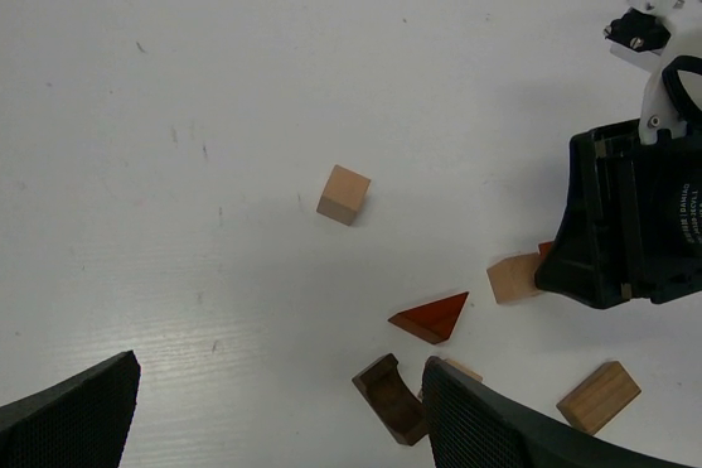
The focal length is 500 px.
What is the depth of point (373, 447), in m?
0.364
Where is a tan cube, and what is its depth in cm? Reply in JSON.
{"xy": [344, 192], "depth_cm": 37.3}
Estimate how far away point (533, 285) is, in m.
0.372
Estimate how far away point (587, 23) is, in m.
0.471
